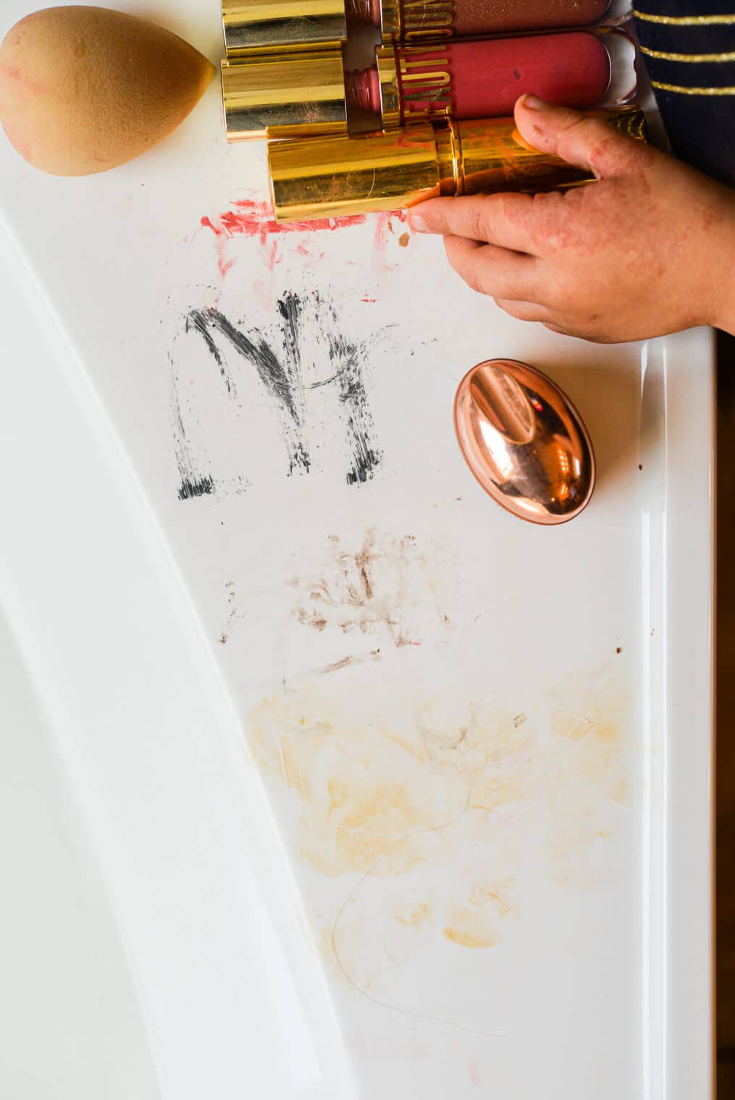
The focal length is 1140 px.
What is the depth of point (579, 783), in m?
0.322
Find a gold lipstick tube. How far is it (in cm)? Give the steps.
Location: (419, 165)
Edges: (271, 182), (644, 139)
Apparent size = √((644 - 271)² + (182 - 139)²) = 375 px
Actual size ≈ 9.9 cm
Distance from the camera = focal length · actual size / apparent size = 1140 · 9.9 / 375 = 30.1 cm
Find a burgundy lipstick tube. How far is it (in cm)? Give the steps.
Location: (423, 84)
Edges: (226, 100), (631, 64)
Apparent size = √((631 - 226)² + (100 - 64)²) = 407 px
Actual size ≈ 10.7 cm
Distance from the camera = focal length · actual size / apparent size = 1140 · 10.7 / 407 = 30.0 cm
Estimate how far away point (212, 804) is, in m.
0.336
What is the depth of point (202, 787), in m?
0.337
